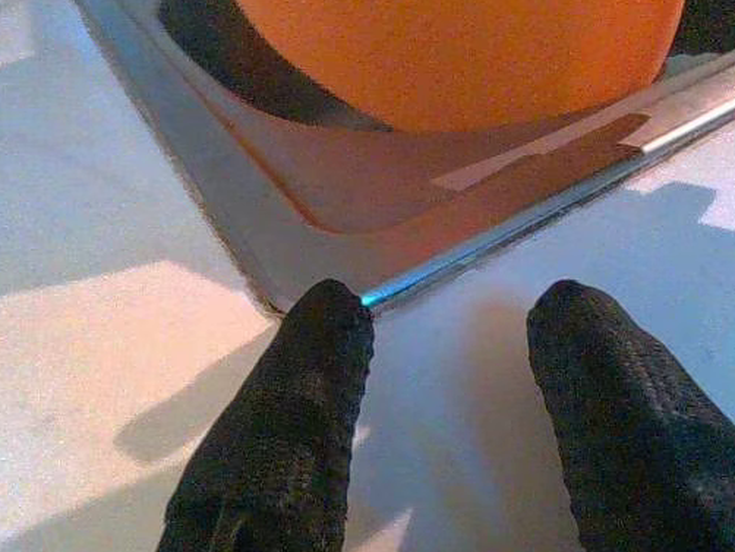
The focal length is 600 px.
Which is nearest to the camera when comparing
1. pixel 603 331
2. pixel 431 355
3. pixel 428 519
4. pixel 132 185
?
pixel 603 331

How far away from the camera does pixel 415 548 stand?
0.326ft

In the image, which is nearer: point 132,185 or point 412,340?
point 412,340

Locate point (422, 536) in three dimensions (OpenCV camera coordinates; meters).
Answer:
(0.009, 0.045, 0.100)

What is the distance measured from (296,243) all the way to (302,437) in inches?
3.46

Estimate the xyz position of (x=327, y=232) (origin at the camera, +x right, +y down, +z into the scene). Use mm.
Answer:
(-10, -11, 152)

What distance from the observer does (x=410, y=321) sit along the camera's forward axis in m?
0.130

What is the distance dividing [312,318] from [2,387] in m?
0.093

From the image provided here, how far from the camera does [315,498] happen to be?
0.063 m

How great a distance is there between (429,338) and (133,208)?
0.106 m

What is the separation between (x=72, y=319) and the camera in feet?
0.498

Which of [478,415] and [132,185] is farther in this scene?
[132,185]

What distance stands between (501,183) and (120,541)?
114 millimetres

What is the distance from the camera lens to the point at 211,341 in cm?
13.8

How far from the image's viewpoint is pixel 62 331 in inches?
5.88

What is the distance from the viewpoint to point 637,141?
153 millimetres

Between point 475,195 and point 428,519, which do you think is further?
point 475,195

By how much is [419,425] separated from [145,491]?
0.054 meters

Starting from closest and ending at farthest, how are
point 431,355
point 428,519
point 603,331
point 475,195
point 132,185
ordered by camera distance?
point 603,331 < point 428,519 < point 431,355 < point 475,195 < point 132,185

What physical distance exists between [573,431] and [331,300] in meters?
0.041

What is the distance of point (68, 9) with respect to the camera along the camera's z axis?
359mm

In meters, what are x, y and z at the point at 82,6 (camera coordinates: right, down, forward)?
(-0.161, -0.152, 0.340)

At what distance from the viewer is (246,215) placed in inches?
6.38
